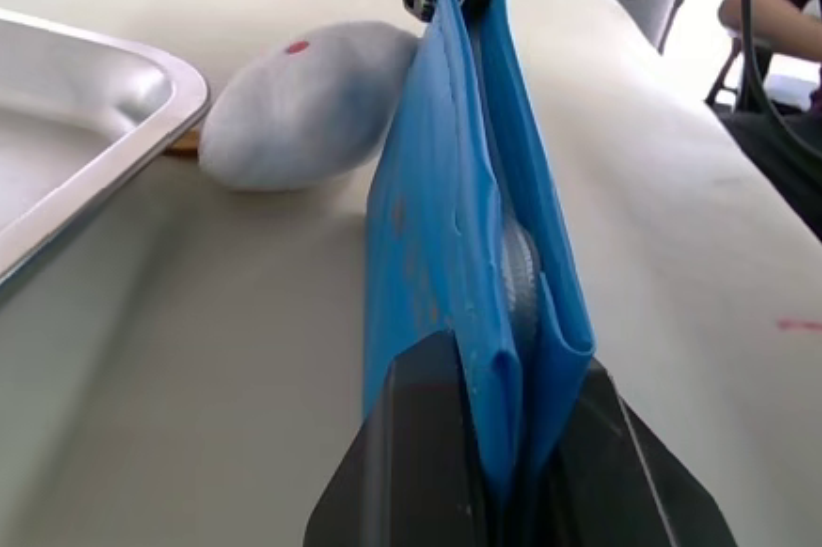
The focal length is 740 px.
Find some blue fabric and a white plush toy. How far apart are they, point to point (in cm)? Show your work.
Blue fabric: at (458, 109), depth ≈ 10.8 cm
White plush toy: at (303, 117), depth ≈ 21.3 cm
Offset across the image ≈ 4.3 cm
Depth offset = 21.3 − 10.8 = 10.5 cm
Total distance = √(offset across the image² + depth offset²) = √(4.3² + 10.5²) = 11.3 cm
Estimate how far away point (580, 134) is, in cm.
34.0
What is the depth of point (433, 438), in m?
0.07
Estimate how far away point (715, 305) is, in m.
0.23
